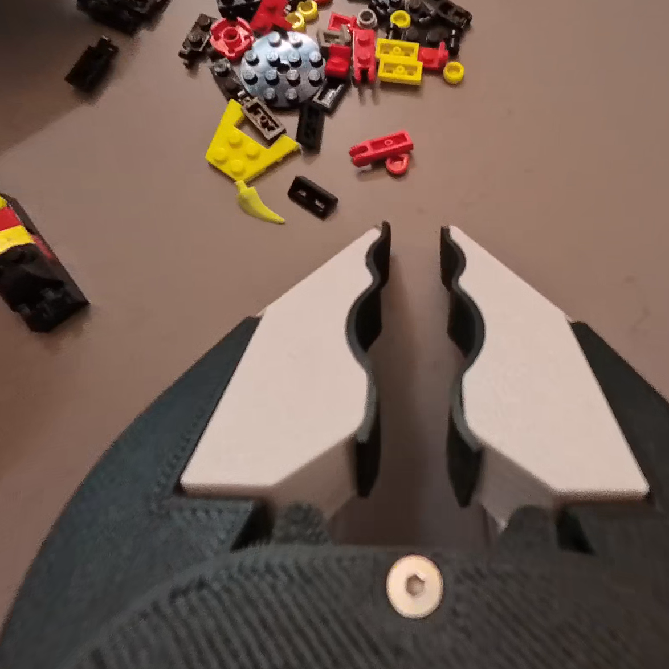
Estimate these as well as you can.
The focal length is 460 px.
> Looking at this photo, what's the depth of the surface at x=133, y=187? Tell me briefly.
Depth: 0.175 metres.
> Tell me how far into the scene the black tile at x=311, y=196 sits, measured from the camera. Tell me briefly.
It's 0.161 metres away.
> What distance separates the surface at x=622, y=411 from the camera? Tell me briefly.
Looks like 0.070 metres.
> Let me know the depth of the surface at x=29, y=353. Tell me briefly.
That's 0.174 metres.
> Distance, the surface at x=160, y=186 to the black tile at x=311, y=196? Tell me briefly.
About 0.055 metres, straight-line.
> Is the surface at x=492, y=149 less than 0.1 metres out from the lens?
No
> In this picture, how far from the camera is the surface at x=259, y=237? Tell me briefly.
It's about 0.166 metres away.
